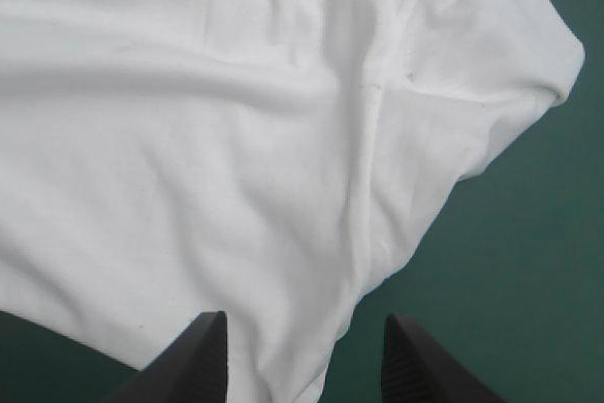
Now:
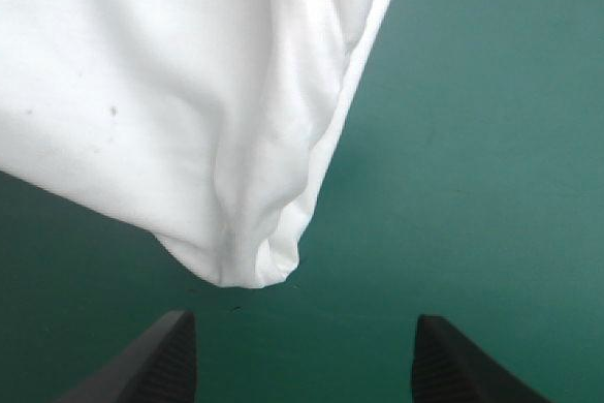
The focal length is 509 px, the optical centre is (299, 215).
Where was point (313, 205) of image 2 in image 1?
[323, 381]
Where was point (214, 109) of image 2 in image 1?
[255, 317]
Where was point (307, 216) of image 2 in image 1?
[320, 390]
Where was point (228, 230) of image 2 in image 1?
[263, 402]
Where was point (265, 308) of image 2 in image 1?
out of view
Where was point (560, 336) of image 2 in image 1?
out of view
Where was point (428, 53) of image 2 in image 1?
[396, 277]
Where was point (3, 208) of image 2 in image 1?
[119, 385]
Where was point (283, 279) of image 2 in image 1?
out of view
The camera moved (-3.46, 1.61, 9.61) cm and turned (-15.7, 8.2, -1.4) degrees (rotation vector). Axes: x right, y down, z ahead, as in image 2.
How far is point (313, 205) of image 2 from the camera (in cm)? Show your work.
Same point in image 1: (323, 381)
Lens distortion: small
Corrected for the turn = (323, 381) rotated by (15.7, -8.2, 1.4) degrees = (248, 236)
Disparity in x = 248 - 313 = -65 px
Pixels from centre = 248 - 299 = -51 px
Depth = (focal length * move right - pixels from centre * move ahead) / disparity = (509 * (-3.46) - (-51) * 9.61) / (-65) = (-1761.14 - (-490.11)) / (-65) = -1271.03 / (-65) = 19.6 cm
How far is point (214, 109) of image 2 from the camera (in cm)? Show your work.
Same point in image 1: (255, 317)
Lens distortion: small
Corrected for the turn = (255, 317) rotated by (15.7, -8.2, 1.4) degrees = (180, 175)
Disparity in y = 175 - 109 = 66 px
Pixels from centre = 175 - 215 = -40 px
Depth = (focal length * move down - pixels from centre * move ahead) / disparity = (509 * 1.61 - (-40) * 9.61) / 66 = (819.49 - (-384.4)) / 66 = 1203.89 / 66 = 18.2 cm
